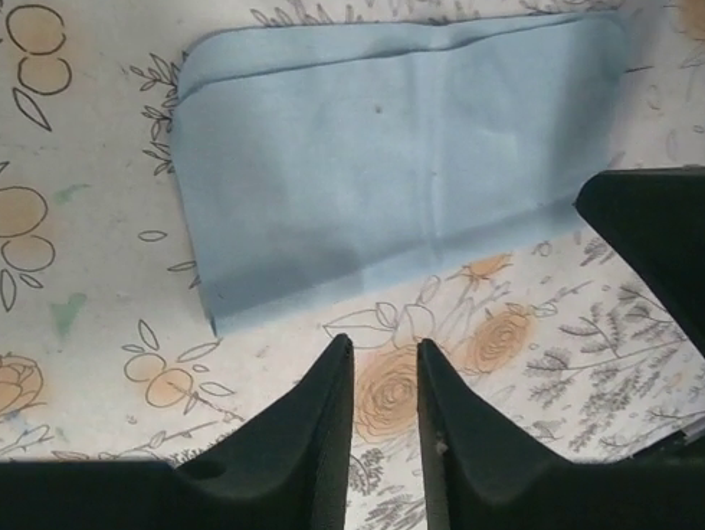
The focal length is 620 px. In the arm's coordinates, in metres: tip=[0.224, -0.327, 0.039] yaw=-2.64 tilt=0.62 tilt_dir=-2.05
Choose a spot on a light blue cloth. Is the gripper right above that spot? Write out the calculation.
Light blue cloth: pixel (390, 147)
Spot straight below the gripper: (327, 283)
Offset right in the image ≈ 0.019 m
Offset up in the image ≈ 0.037 m
Image right, in the arm's axes = (cos(yaw), sin(yaw)) = (cos(-2.64), sin(-2.64)) = (-0.877, -0.481)
Image up, in the arm's axes = (-sin(yaw), cos(yaw)) = (0.481, -0.877)
Move = offset right · image right + offset up · image up = 0.019 · (-0.877, -0.481) + 0.037 · (0.481, -0.877) = (0.001, -0.042) m
Goal = tip + move = (0.224, -0.327) + (0.001, -0.042) = (0.225, -0.369) m
Length of the move = √(0.001² + (-0.042)²) = 0.042 m
Lined up (within 0.02 m)? 0.042 ≥ 0.02, so no
